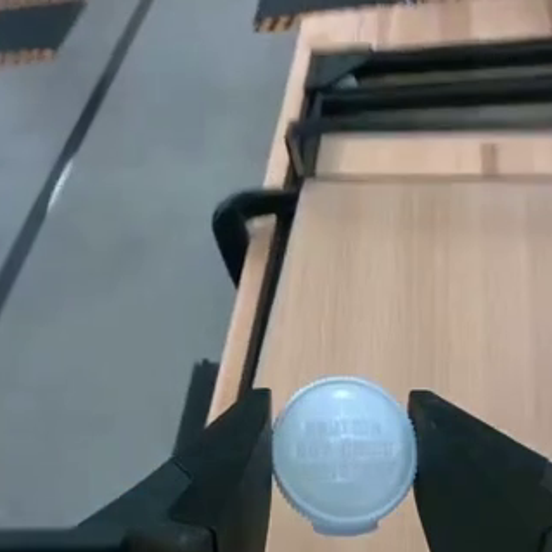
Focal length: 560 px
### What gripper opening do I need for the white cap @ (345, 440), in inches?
1.0 inches.

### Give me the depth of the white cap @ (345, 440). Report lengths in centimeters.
9.7 centimeters.

